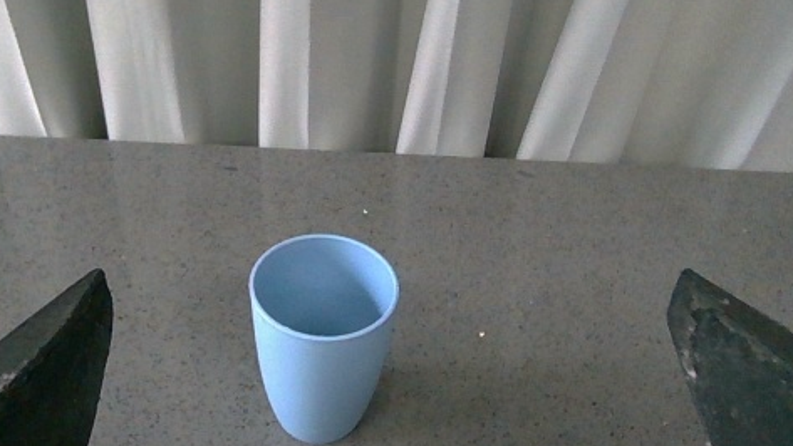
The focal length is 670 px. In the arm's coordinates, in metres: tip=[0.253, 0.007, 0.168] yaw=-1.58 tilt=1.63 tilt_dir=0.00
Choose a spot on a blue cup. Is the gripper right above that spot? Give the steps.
Blue cup: at (324, 287)
Spot straight below the gripper: below the picture
Offset right in the picture ≈ -0.002 m
Offset up in the picture ≈ 0.232 m
Picture right, in the arm's axes = (cos(yaw), sin(yaw)) = (cos(-1.58), sin(-1.58)) = (-0.009, -1.000)
Picture up, in the arm's axes = (-sin(yaw), cos(yaw)) = (1.000, -0.009)
Move = offset right × picture right + offset up × picture up = -0.002 × (-0.009, -1.000) + 0.232 × (1.000, -0.009) = (0.232, 0.000) m
Goal = tip + move = (0.253, 0.007) + (0.232, 0.000) = (0.485, 0.007) m
Distance to move = √(0.232² + 0.000²) = 0.232 m
Lined up (within 0.02 m)? 0.232 ≥ 0.02, so no
